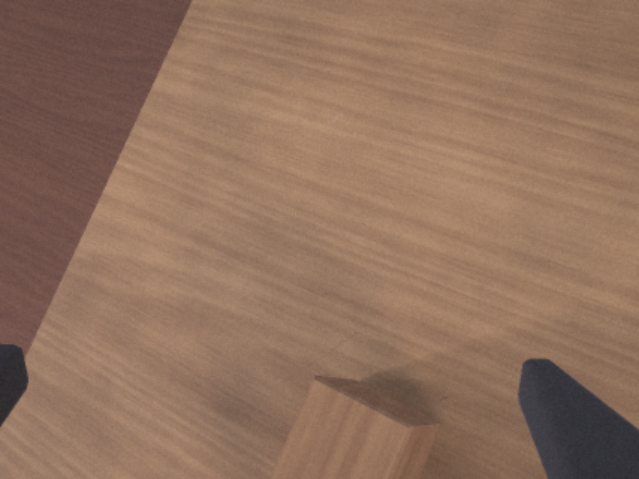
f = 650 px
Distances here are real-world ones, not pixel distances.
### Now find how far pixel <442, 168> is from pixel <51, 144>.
about 126.0 cm

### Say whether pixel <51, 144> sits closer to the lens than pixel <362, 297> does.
no

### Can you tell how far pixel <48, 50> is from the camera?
about 140.0 cm

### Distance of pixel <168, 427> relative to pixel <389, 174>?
about 12.7 cm

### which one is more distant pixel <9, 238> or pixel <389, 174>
pixel <9, 238>

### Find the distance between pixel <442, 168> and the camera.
about 23.3 cm

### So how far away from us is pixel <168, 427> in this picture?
about 24.9 cm

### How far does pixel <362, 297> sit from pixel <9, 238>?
about 125.8 cm

